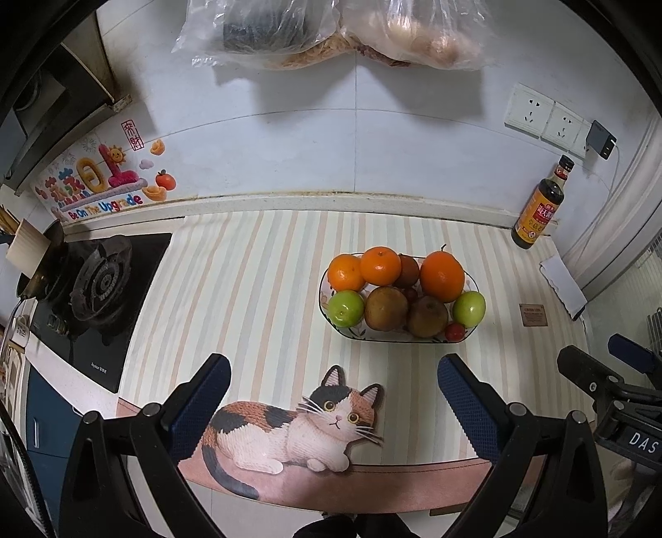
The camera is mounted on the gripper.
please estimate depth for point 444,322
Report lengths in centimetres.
About 33.9 cm.

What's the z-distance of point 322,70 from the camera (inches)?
About 11.1 in.

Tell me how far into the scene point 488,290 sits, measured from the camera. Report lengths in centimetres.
About 41.9 cm.

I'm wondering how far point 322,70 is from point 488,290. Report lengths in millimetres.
About 475 mm.

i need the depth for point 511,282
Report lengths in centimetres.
About 42.5 cm.

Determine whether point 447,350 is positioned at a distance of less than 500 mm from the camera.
Yes.

